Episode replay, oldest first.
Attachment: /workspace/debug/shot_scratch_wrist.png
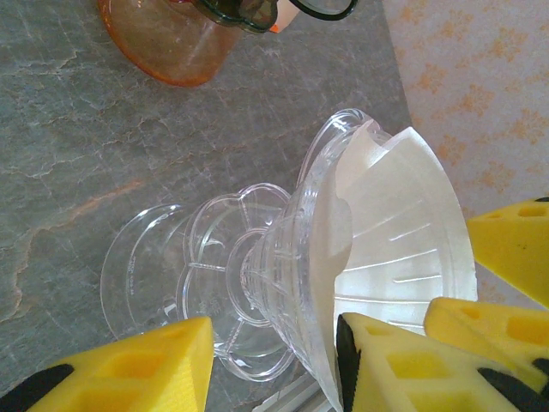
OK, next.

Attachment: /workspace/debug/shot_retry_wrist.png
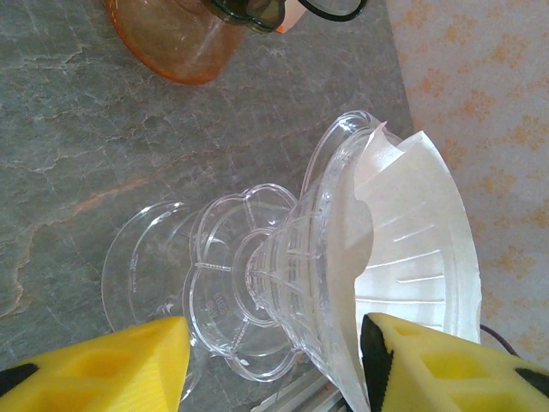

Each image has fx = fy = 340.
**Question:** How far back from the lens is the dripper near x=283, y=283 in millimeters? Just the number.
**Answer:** 111

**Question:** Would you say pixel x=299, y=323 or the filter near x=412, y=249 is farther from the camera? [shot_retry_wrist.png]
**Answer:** filter near x=412, y=249

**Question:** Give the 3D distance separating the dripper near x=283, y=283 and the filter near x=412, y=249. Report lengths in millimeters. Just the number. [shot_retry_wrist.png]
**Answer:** 79

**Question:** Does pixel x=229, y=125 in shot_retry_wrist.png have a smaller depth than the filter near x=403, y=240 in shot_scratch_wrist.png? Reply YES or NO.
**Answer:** NO

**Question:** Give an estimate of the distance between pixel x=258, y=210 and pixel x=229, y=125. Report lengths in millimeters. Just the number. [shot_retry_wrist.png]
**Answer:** 82

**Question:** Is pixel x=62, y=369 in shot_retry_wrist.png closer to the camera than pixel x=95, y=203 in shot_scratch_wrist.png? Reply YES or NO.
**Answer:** YES

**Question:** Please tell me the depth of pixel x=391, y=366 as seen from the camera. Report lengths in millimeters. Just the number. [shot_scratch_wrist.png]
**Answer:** 67

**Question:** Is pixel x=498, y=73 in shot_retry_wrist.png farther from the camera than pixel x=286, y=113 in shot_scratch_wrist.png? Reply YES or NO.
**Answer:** YES

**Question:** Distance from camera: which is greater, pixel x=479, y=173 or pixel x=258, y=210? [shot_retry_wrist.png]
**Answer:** pixel x=479, y=173

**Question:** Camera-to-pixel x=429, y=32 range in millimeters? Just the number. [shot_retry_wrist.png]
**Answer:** 643

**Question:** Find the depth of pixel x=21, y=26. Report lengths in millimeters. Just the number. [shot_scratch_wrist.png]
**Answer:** 207

